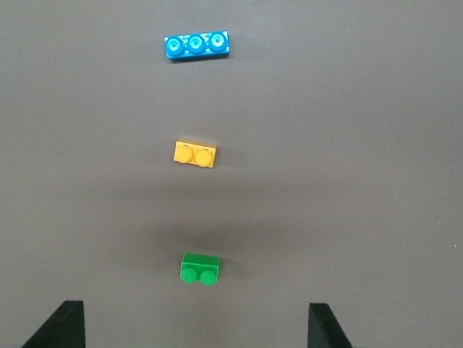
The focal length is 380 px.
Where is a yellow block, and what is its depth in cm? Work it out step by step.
Position in the image: (190, 152)
Edge pixels: (175, 149), (215, 157)
Span in the image = sqrt((215 - 175)^2 + (157 - 149)^2) = 41 px
Real span ≈ 6.2 cm
Depth = focal length * real span / span in the image = 380 * 6.2 / 41 = 57.5 cm
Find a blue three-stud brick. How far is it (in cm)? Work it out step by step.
Position in the image: (205, 44)
Edge pixels: (165, 49), (228, 42)
Span in the image = sqrt((228 - 165)^2 + (49 - 42)^2) = 63 px
Real span ≈ 9.1 cm
Depth = focal length * real span / span in the image = 380 * 9.1 / 63 = 54.9 cm
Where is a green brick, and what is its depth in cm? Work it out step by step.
Position in the image: (201, 268)
Edge pixels: (181, 267), (218, 271)
Span in the image = sqrt((218 - 181)^2 + (271 - 267)^2) = 37 px
Real span ≈ 6.2 cm
Depth = focal length * real span / span in the image = 380 * 6.2 / 37 = 63.7 cm
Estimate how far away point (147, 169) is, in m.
0.636
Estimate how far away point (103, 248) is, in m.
0.667
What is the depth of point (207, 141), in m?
0.625
